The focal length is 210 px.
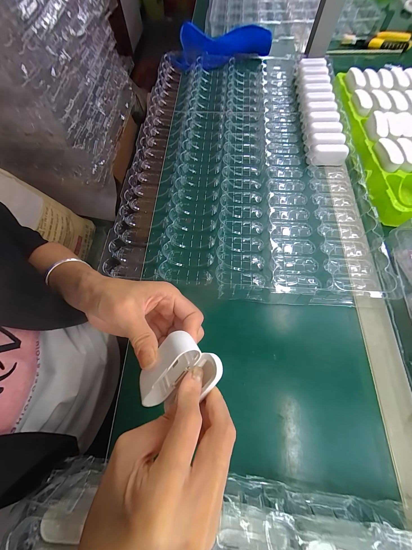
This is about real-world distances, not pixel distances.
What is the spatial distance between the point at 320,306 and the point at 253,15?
859 mm

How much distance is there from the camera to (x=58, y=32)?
54.3 cm

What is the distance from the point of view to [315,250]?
30.8 cm

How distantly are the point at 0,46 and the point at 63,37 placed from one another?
0.684 ft

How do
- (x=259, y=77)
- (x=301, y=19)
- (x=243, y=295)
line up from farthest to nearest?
(x=301, y=19) > (x=259, y=77) > (x=243, y=295)

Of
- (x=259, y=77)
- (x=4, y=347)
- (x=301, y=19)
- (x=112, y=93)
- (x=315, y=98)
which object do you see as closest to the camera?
(x=4, y=347)

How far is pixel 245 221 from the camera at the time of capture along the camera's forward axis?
1.098ft

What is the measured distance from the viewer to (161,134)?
41.9cm

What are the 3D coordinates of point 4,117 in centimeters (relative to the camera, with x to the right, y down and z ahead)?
(-57.2, -44.5, 58.7)

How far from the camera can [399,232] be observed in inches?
11.43

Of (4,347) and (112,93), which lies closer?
(4,347)

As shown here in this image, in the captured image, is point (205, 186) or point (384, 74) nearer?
point (205, 186)

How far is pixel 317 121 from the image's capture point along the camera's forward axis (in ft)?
1.261

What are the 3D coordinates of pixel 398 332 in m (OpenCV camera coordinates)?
(0.247, 0.074, 0.266)

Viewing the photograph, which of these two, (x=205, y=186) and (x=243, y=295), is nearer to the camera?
(x=243, y=295)

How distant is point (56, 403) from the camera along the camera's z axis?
0.876 ft

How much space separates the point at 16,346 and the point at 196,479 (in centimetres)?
21.3

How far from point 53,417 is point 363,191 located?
21.34 inches

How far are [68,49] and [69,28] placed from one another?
59mm

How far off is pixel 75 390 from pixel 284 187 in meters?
0.455

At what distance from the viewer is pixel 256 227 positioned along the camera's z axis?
32.7cm

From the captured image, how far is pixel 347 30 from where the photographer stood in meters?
0.563

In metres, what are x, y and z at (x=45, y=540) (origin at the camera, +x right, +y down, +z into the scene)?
(-0.136, 0.224, 0.175)
